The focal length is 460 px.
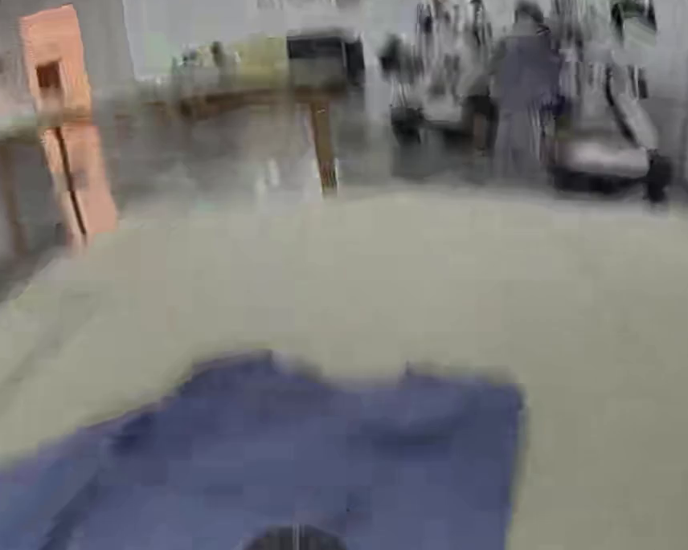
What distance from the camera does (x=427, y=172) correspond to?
9.650ft

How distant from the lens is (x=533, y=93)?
2.77 metres

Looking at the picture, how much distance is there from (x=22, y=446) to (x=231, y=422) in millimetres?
216

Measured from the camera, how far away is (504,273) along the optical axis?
25.65 inches

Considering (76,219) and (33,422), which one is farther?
(76,219)

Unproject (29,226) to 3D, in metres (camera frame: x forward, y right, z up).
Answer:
(2.098, -1.697, 0.314)

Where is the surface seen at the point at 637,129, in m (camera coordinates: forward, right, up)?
(2.240, 1.692, 0.875)

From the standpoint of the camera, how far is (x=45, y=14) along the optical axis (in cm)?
542.2

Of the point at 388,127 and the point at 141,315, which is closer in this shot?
the point at 141,315

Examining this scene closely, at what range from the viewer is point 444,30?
3326 millimetres

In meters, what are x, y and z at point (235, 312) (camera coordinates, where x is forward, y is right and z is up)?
(0.568, -0.137, -0.047)

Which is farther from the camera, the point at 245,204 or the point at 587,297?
the point at 245,204

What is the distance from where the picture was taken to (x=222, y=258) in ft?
2.40

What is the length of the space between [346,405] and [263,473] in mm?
104

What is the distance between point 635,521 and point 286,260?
57.6 cm

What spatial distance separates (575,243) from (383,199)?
1.331 feet

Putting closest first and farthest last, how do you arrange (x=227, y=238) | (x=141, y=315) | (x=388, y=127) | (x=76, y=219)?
(x=141, y=315) < (x=227, y=238) < (x=76, y=219) < (x=388, y=127)

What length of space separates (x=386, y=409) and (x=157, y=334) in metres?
0.30

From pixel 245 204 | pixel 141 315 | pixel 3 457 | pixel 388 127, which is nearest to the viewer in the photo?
pixel 3 457

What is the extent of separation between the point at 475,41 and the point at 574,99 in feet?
3.17

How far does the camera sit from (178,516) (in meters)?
0.29

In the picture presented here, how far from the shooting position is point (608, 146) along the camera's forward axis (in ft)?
7.43

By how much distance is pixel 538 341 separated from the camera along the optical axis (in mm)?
494
